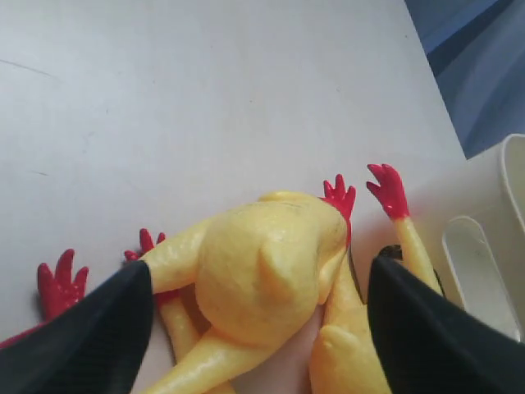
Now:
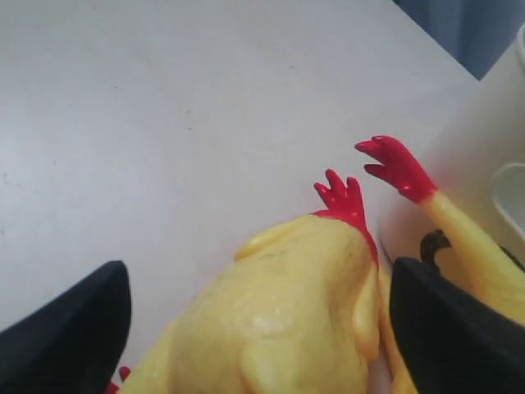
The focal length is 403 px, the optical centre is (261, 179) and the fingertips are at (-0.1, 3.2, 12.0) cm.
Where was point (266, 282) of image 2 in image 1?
[287, 215]
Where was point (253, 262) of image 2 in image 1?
[277, 203]
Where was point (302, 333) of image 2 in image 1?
[301, 248]
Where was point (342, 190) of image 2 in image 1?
[342, 193]
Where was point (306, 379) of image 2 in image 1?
[296, 271]
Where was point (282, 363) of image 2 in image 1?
[287, 256]
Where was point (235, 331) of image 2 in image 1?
[263, 230]
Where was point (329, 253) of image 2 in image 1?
[326, 220]
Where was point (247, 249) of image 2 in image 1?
[272, 196]
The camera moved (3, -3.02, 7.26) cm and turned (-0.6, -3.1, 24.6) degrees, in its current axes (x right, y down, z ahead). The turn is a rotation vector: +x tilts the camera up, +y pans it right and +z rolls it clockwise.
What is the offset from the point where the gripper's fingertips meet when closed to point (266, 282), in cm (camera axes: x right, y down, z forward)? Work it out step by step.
In image 1: (287, 215)
Lens distortion: small
With the camera's turn undone = (287, 215) rotated by (0.6, 3.1, -24.6) degrees = (320, 192)
Shift in y = 192 - 282 = -90 px
Pixels from centre = 192 - 179 = 13 px
Depth = (focal length × move down - pixels from centre × move ahead) / shift = (403 × (-3.02) - 13 × 7.26) / (-90) = (-1217.06 - 94.38) / (-90) = -1311.44 / (-90) = 14.6 cm
Right of the camera = (x - centre x) × depth / focal length = (266 - 261) × 14.6 / 403 = 0.2 cm
Down from the camera = (y - centre y) × depth / focal length = (282 - 179) × 14.6 / 403 = 3.7 cm
Offset = (right, down, depth) - fingertips = (0.2, 3.7, 14.6) - (-0.1, 3.2, 12.0) = (0.3, 0.5, 2.6) cm
Would the fingertips close on that exact spot? no
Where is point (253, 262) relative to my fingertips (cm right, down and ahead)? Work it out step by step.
In image 1: (277, 203)
Lens distortion: small
With the camera's turn undone = (277, 203) rotated by (0.6, 3.1, -24.6) degrees = (306, 185)
Shift in y = 185 - 262 = -77 px
Pixels from centre = 185 - 179 = 6 px
Depth = (focal length × move down - pixels from centre × move ahead) / shift = (403 × (-3.02) - 6 × 7.26) / (-77) = (-1217.06 - 43.56) / (-77) = -1260.62 / (-77) = 16.4 cm
Right of the camera = (x - centre x) × depth / focal length = (253 - 261) × 16.4 / 403 = -0.3 cm
Down from the camera = (y - centre y) × depth / focal length = (262 - 179) × 16.4 / 403 = 3.4 cm
Offset = (right, down, depth) - fingertips = (-0.3, 3.4, 16.4) - (-0.1, 3.2, 12.0) = (-0.2, 0.2, 4.4) cm
Would the fingertips close on that exact spot? no
